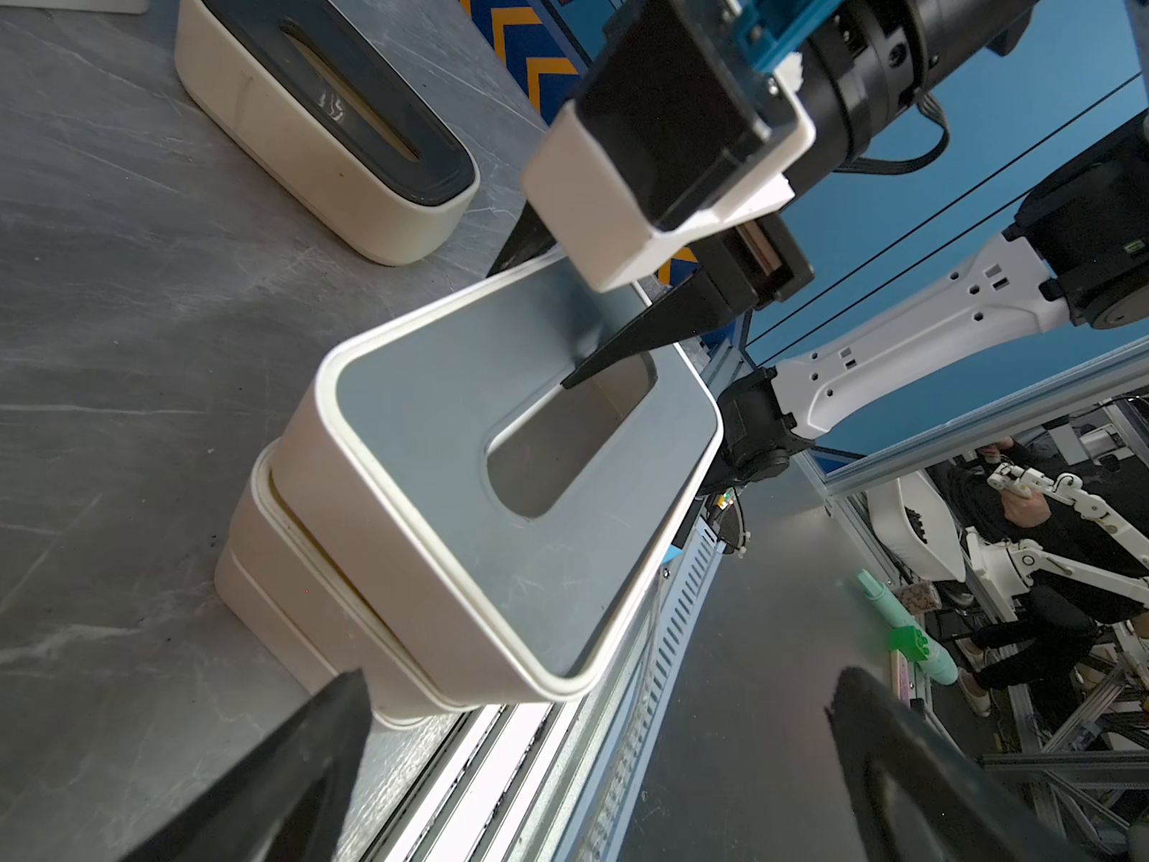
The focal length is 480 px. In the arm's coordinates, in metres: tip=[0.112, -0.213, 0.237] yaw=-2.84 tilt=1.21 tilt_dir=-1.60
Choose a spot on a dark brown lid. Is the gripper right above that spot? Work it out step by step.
Dark brown lid: at (388, 149)
Where the gripper would land: (301, 750)
Error right in the image: about -0.071 m, after correcting for the viewing angle (in raw pixels, the point is right of the landing spot)
Error up in the image: about 0.343 m
Image right, in the arm's axes = (cos(yaw), sin(yaw)) = (cos(-2.84), sin(-2.84)) = (-0.955, -0.297)
Image up, in the arm's axes = (-sin(yaw), cos(yaw)) = (0.297, -0.955)
Move = error right * image right + error up * image up = -0.071 * (-0.955, -0.297) + 0.343 * (0.297, -0.955) = (0.170, -0.306) m
Goal = tip + move = (0.112, -0.213) + (0.170, -0.306) = (0.282, -0.519) m
Length of the move = sqrt(0.170^2 + (-0.306)^2) = 0.350 m
Lined up (within 0.02 m)? 0.350 >= 0.02, so no
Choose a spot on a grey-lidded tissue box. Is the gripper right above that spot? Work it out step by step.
Grey-lidded tissue box: at (438, 417)
Where the gripper would land: (301, 750)
Error right in the image: about -0.029 m, after correcting for the viewing angle (in raw pixels, the point is right of the landing spot)
Error up in the image: about 0.074 m
Image right, in the arm's axes = (cos(yaw), sin(yaw)) = (cos(-2.84), sin(-2.84)) = (-0.955, -0.297)
Image up, in the arm's axes = (-sin(yaw), cos(yaw)) = (0.297, -0.955)
Move = error right * image right + error up * image up = -0.029 * (-0.955, -0.297) + 0.074 * (0.297, -0.955) = (0.050, -0.062) m
Goal = tip + move = (0.112, -0.213) + (0.050, -0.062) = (0.162, -0.275) m
Length of the move = sqrt(0.050^2 + (-0.062)^2) = 0.080 m
Lined up (within 0.02 m)? 0.080 >= 0.02, so no
